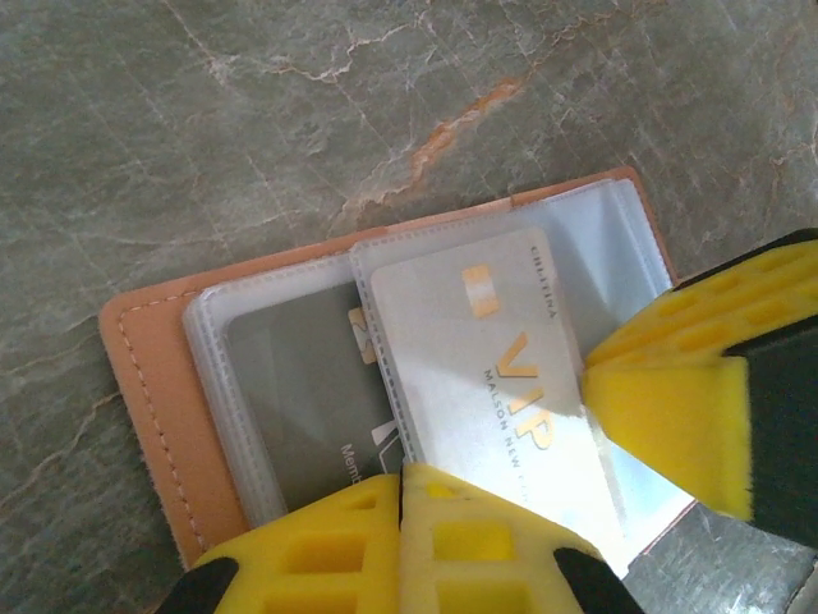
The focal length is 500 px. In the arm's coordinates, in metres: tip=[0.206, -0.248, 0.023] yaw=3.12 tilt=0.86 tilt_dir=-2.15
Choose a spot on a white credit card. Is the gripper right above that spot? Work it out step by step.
White credit card: at (478, 338)
Going straight down, the gripper lands at: (374, 487)
Gap right in the image ≈ 0.017 m
Gap up in the image ≈ 0.030 m
Image right, in the arm's axes = (cos(yaw), sin(yaw)) = (cos(3.12), sin(3.12)) = (-1.000, 0.022)
Image up, in the arm's axes = (-sin(yaw), cos(yaw)) = (-0.022, -1.000)
Move = gap right * image right + gap up * image up = 0.017 * (-1.000, 0.022) + 0.030 * (-0.022, -1.000) = (-0.018, -0.030) m
Target = tip + move = (0.206, -0.248) + (-0.018, -0.030) = (0.188, -0.278) m
Length of the move = sqrt((-0.018)^2 + (-0.030)^2) = 0.035 m
Lined up (within 0.02 m)? 0.035 >= 0.02, so no
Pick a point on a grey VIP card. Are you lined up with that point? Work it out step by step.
Grey VIP card: at (311, 384)
Going straight down, the gripper lands at: (374, 487)
Gap right in the image ≈ -0.017 m
Gap up in the image ≈ 0.020 m
Image right, in the arm's axes = (cos(yaw), sin(yaw)) = (cos(3.12), sin(3.12)) = (-1.000, 0.022)
Image up, in the arm's axes = (-sin(yaw), cos(yaw)) = (-0.022, -1.000)
Move = gap right * image right + gap up * image up = -0.017 * (-1.000, 0.022) + 0.020 * (-0.022, -1.000) = (0.017, -0.020) m
Target = tip + move = (0.206, -0.248) + (0.017, -0.020) = (0.223, -0.268) m
Length of the move = sqrt(0.017^2 + (-0.020)^2) = 0.026 m
Lined up (within 0.02 m)? 0.026 >= 0.02, so no
